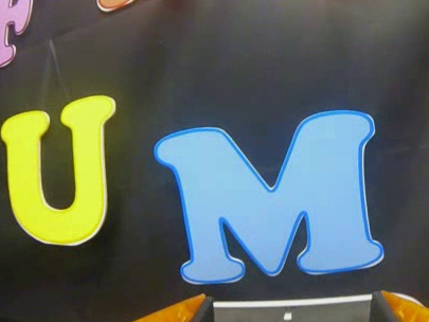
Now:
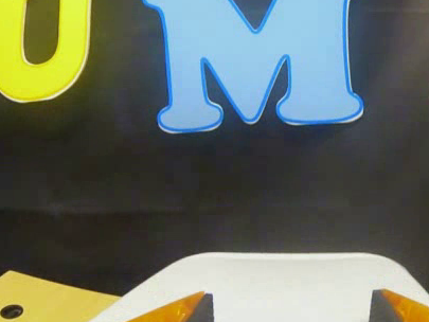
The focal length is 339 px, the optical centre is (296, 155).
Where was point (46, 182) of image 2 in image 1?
[75, 312]
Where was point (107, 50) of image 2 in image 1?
[125, 199]
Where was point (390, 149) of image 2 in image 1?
[414, 287]
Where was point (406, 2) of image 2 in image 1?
[422, 137]
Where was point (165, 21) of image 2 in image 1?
[180, 179]
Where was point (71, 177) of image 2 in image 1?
[101, 312]
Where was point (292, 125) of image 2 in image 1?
[315, 274]
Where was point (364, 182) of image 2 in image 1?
hidden
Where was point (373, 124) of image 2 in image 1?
[396, 267]
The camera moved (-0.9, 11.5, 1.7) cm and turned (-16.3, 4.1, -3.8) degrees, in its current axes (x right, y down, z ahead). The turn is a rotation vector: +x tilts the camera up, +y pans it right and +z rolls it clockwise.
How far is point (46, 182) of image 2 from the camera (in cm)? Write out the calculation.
In image 1: (75, 312)
Lens distortion: too large to triangulate
Depth ~ 51.9 cm
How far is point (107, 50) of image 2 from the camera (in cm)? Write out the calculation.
In image 1: (125, 199)
Lens distortion: too large to triangulate
Depth ~ 46.5 cm
